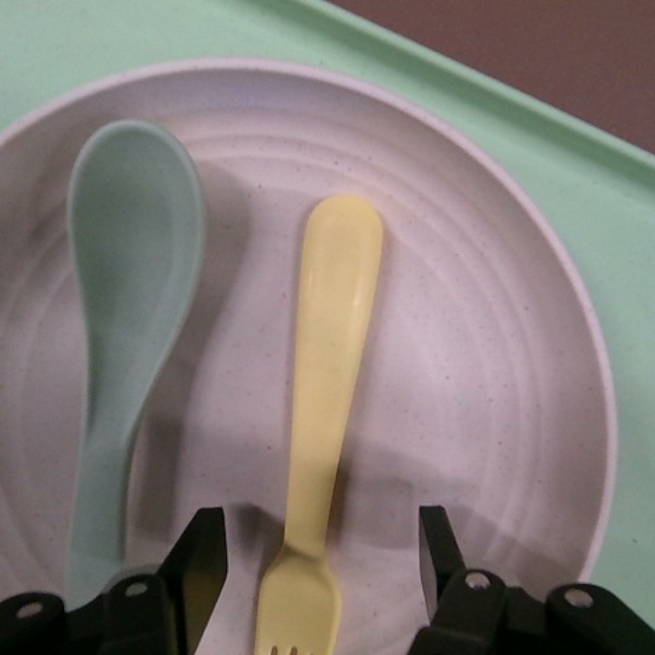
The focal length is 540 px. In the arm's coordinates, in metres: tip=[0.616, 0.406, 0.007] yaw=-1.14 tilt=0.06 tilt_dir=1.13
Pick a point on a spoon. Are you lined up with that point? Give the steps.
Spoon: pixel (124, 335)
Where the gripper would land: (321, 532)
Error right in the image ≈ -0.053 m
Error up in the image ≈ 0.062 m
Image right, in the arm's axes = (cos(yaw), sin(yaw)) = (cos(-1.14), sin(-1.14)) = (0.418, -0.909)
Image up, in the arm's axes = (-sin(yaw), cos(yaw)) = (0.909, 0.418)
Move = error right * image right + error up * image up = -0.053 * (0.418, -0.909) + 0.062 * (0.909, 0.418) = (0.034, 0.074) m
New position = tip + move = (0.616, 0.406) + (0.034, 0.074) = (0.650, 0.480) m
Distance to move = sqrt(0.034^2 + 0.074^2) = 0.081 m
Lined up (within 0.02 m)? 0.081 >= 0.02, so no
